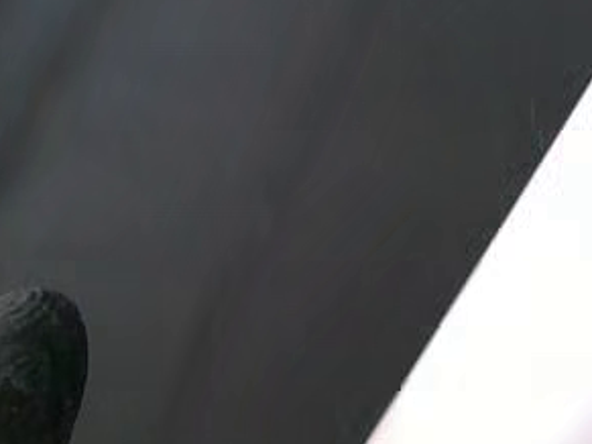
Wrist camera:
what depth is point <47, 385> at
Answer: It's about 8.1 cm away.
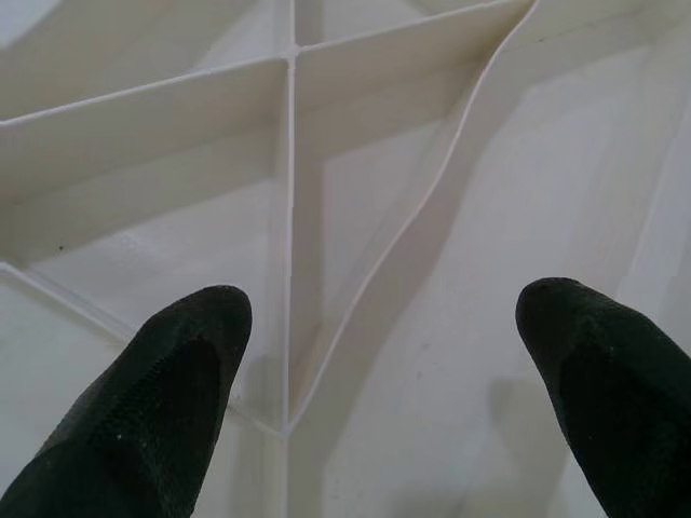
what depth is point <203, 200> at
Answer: It's about 13.0 cm away.
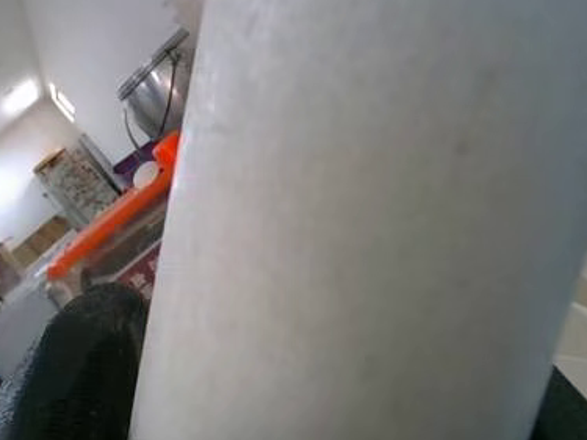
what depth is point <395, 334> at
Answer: It's about 5.5 cm away.
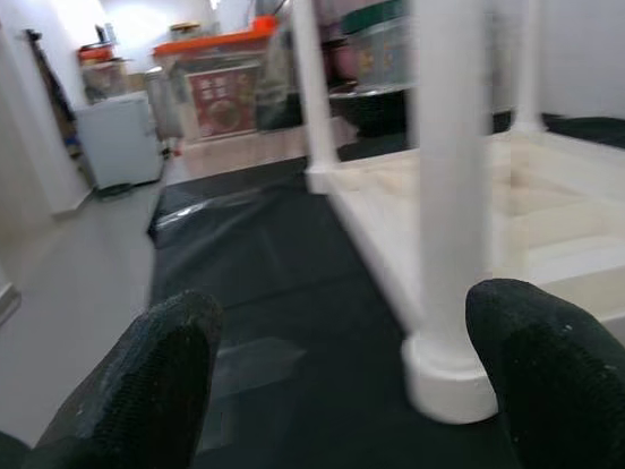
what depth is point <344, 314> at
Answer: It's about 36.1 cm away.
